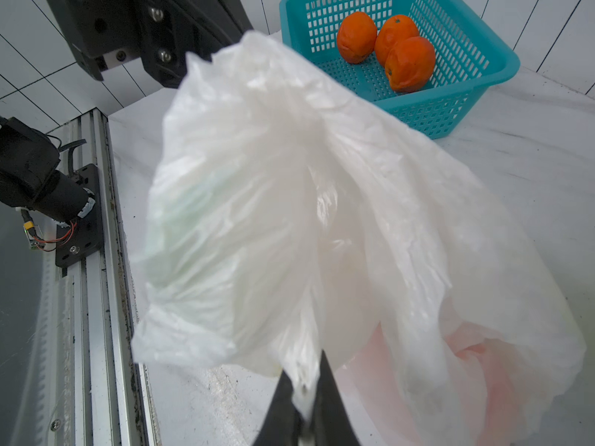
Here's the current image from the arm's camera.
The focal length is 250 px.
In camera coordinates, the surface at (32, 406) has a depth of 30.1 centimeters.
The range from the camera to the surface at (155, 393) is 28.3 centimeters.
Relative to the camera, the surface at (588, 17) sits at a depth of 33.4 centimeters.
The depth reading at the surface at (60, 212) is 39.7 centimeters.
